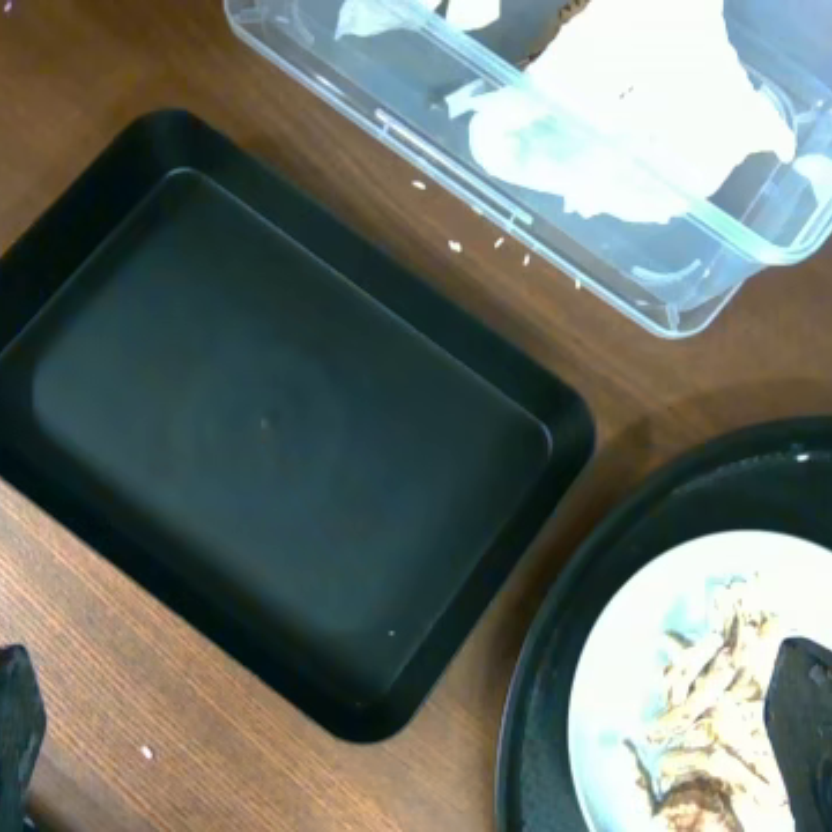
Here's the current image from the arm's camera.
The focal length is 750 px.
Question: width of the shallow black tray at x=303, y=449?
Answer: 19.8 cm

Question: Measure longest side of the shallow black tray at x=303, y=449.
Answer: 27.8 cm

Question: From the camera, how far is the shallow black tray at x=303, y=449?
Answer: 37.4 cm

